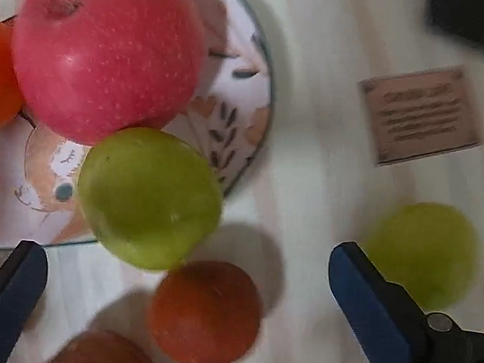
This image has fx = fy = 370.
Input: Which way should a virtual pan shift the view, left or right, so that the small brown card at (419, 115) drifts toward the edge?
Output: left
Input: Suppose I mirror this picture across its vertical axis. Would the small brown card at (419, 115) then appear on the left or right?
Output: left
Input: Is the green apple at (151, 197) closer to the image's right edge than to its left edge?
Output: no
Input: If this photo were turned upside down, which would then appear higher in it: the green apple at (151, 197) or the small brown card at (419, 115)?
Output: the green apple
